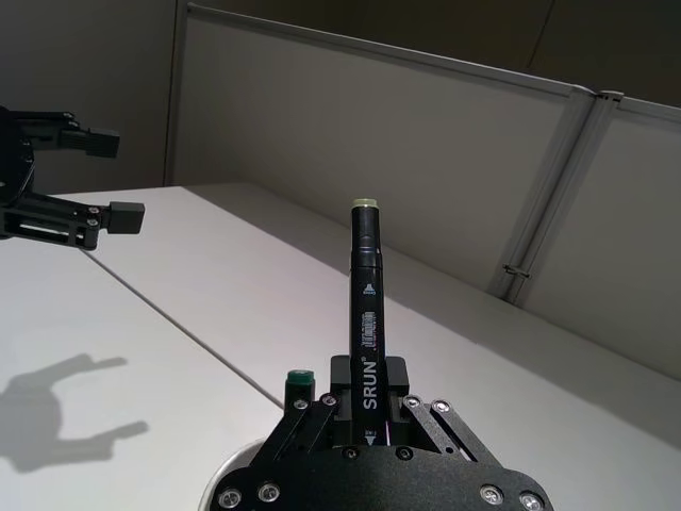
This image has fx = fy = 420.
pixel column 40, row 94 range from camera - 119.8 cm
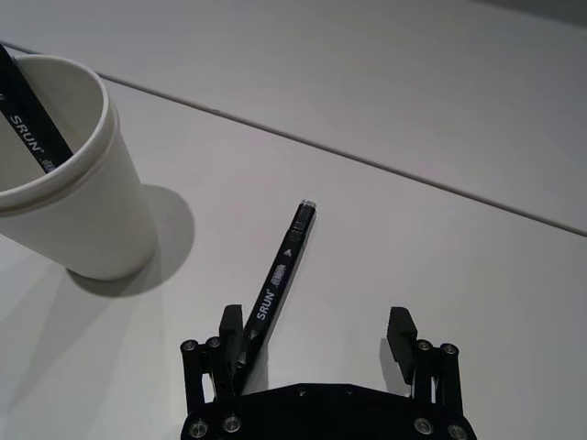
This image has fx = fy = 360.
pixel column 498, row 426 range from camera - 21.5 cm
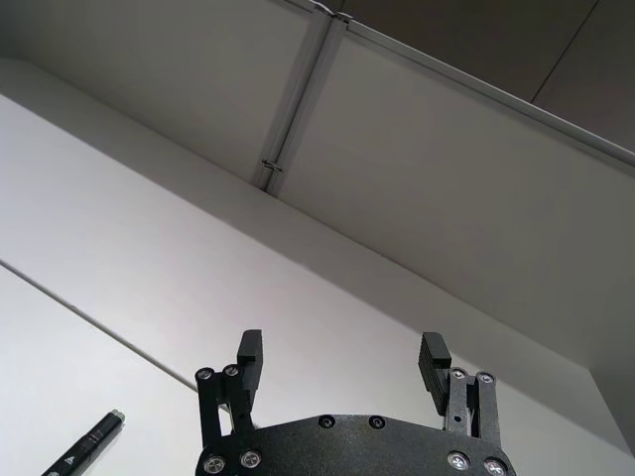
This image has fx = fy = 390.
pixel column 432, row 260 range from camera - 80.5 cm
